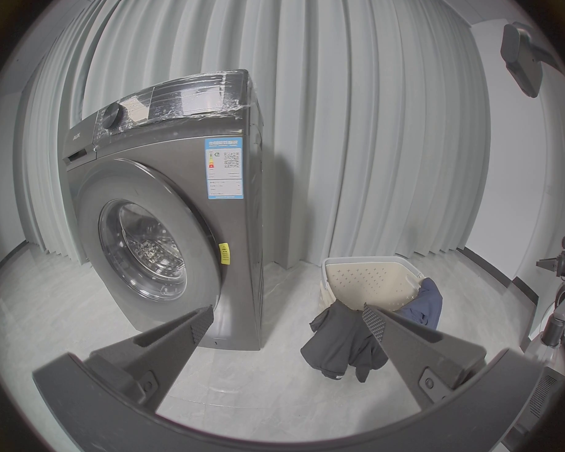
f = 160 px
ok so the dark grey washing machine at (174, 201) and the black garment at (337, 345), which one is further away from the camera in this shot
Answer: Looks like the black garment.
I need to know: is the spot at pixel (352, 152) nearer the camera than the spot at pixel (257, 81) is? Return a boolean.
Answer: False
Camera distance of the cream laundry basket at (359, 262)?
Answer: That's 22.5 inches.
